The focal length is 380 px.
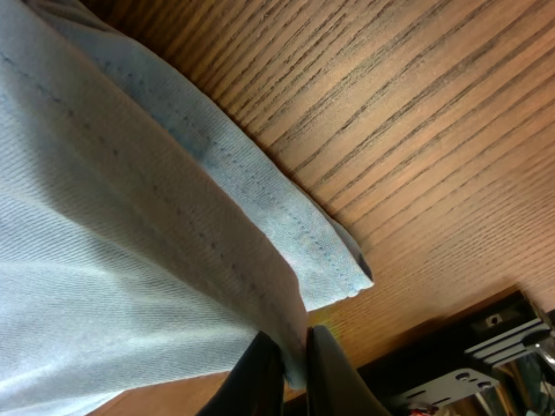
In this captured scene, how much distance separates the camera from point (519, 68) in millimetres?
115

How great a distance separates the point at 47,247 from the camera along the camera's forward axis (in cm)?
13.7

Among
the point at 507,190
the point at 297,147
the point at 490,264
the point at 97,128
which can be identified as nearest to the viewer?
the point at 97,128

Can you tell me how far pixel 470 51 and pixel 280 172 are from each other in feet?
0.230

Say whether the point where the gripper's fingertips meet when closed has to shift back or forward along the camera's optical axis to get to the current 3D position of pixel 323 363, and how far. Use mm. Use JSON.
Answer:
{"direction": "back", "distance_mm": 25}

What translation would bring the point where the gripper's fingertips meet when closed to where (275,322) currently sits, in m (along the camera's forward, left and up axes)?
(0.002, 0.004, 0.005)

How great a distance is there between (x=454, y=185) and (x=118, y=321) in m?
0.161

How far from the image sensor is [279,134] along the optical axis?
12.3cm

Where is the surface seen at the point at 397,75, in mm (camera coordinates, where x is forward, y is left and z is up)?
(112, -37, 40)

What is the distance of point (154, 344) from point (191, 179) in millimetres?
109

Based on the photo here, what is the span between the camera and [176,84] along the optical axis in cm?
10.5

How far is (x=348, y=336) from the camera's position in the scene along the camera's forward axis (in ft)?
0.795

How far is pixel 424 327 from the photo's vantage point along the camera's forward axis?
248 mm

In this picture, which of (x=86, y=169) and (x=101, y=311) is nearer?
(x=86, y=169)

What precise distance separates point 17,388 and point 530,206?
0.941 ft

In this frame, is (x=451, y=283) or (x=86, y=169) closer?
(x=86, y=169)

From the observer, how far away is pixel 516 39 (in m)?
0.108

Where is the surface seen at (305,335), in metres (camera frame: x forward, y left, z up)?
(0.093, -0.007, -0.032)

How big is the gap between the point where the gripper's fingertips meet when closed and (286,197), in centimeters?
5.8

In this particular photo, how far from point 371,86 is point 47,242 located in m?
0.123

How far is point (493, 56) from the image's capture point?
111 millimetres

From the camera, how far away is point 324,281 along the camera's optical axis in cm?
16.6

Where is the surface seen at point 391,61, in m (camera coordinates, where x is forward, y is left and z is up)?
(0.109, -0.034, 0.043)

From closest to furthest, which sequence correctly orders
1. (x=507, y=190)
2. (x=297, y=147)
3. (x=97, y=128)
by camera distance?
(x=97, y=128) → (x=297, y=147) → (x=507, y=190)

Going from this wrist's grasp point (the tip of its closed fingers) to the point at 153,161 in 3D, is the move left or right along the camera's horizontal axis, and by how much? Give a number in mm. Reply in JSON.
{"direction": "left", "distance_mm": 40}

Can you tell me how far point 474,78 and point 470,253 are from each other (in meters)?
0.106

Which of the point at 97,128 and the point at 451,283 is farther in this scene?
the point at 451,283
